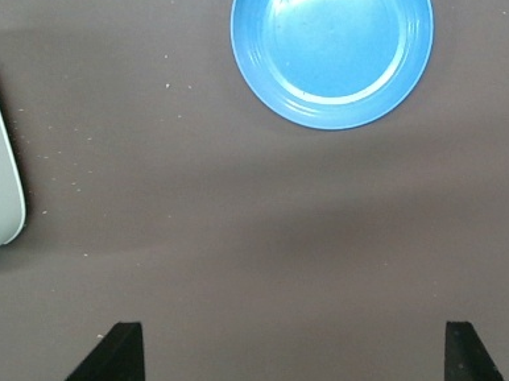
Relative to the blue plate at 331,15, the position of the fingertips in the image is lower.
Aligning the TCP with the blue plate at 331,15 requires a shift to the right.
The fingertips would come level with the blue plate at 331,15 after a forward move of 36.2 centimeters.
